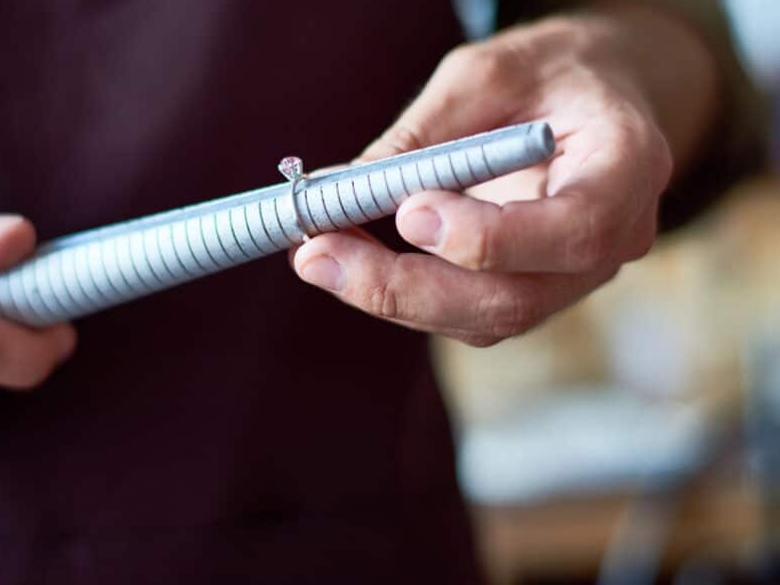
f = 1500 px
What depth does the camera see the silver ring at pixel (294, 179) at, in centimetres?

approximately 41 centimetres

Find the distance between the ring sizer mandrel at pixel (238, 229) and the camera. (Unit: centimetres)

approximately 41 centimetres

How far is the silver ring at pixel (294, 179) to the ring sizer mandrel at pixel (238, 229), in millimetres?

approximately 21 millimetres

